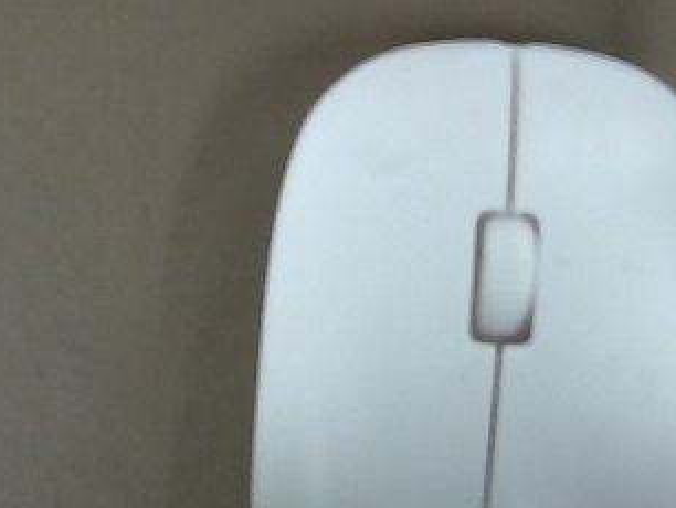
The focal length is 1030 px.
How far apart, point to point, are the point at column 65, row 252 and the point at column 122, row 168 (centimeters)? 1.5cm
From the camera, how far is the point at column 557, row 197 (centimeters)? 12.2cm
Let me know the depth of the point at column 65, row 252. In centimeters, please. 14.6cm
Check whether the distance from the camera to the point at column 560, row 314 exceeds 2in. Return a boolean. true
